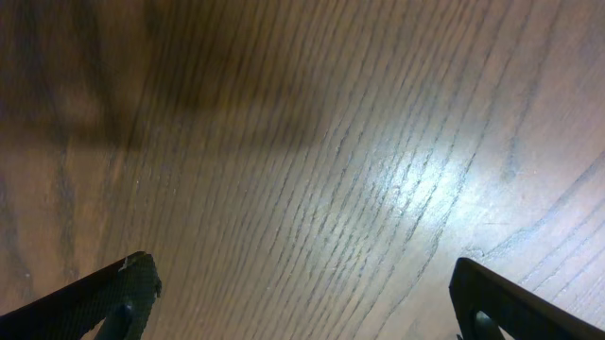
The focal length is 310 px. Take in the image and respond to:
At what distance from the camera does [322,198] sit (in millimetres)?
150

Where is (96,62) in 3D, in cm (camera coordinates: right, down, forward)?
(-7.9, -4.1, 11.9)

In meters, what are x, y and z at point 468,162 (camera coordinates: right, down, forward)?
(0.083, -0.003, 0.151)

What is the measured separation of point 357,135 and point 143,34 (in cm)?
9.7

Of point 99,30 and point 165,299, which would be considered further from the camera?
point 165,299

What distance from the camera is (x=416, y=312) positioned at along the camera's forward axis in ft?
0.601

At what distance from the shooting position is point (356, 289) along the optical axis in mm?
172

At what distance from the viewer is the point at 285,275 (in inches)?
6.43

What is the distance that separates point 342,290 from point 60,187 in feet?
0.484

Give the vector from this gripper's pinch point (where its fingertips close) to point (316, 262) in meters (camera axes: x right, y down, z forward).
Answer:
(0.009, 0.015, 0.068)

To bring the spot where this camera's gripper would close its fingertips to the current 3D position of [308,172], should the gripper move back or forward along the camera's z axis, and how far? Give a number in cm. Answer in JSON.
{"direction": "forward", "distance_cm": 4.9}

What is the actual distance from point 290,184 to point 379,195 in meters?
0.045

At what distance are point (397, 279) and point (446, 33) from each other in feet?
0.418

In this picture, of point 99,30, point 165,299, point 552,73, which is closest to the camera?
point 99,30

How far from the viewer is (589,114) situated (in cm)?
14.9

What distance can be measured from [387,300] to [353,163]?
0.293 ft

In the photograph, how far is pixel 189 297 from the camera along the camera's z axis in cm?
16.2

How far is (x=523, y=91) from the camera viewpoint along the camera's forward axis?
0.462ft

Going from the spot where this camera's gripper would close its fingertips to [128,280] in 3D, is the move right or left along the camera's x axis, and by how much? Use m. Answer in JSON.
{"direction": "left", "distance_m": 0.046}

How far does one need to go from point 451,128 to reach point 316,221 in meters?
0.078

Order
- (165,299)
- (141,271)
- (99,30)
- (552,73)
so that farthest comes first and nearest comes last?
(165,299) > (552,73) > (99,30) > (141,271)

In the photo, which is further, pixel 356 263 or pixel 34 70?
pixel 356 263

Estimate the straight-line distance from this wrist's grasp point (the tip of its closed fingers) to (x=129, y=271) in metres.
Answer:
0.048

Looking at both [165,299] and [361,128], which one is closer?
[361,128]

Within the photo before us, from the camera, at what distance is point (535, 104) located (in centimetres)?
14.4

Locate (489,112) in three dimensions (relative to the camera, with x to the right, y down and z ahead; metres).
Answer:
(0.089, -0.026, 0.143)

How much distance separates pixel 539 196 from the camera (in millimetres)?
163
